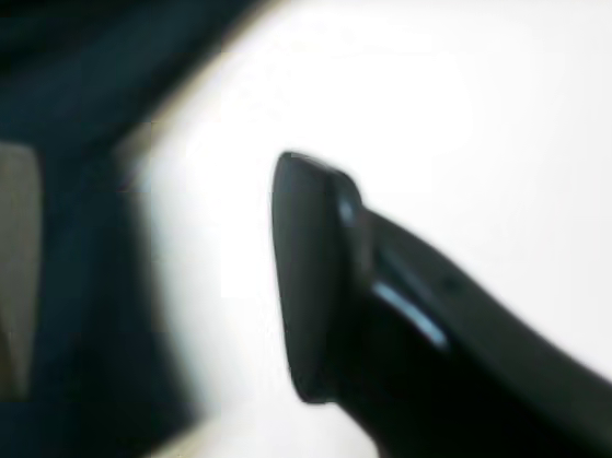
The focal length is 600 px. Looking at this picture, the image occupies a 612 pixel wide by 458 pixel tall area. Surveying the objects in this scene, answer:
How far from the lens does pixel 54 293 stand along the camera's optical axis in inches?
7.67

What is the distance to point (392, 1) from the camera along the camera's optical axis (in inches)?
9.01

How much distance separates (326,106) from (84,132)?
3.38 inches

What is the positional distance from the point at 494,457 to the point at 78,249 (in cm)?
16.3

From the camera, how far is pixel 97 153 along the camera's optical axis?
0.204m

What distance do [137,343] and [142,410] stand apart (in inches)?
0.86

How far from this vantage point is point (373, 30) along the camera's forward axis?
0.226 m

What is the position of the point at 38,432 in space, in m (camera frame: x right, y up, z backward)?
(-0.088, -0.069, -0.186)

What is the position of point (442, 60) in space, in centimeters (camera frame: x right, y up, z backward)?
(4.5, 5.8, -22.7)

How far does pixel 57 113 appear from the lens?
204 mm

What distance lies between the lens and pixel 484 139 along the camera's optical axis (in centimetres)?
22.2

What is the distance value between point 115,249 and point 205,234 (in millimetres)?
32

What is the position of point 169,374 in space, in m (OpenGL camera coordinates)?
(-0.045, -0.048, -0.194)

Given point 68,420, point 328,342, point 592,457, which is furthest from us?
point 68,420

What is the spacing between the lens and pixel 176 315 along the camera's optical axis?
198 millimetres

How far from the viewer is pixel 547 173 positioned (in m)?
0.222

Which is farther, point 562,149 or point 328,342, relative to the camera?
point 562,149

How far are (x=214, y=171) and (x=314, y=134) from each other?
1.45 inches

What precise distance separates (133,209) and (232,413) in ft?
0.251

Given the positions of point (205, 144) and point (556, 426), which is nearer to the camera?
point (556, 426)

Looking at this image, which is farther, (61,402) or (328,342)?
(61,402)

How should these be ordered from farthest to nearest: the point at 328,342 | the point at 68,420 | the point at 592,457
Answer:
the point at 68,420, the point at 328,342, the point at 592,457

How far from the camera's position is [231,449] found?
0.192m
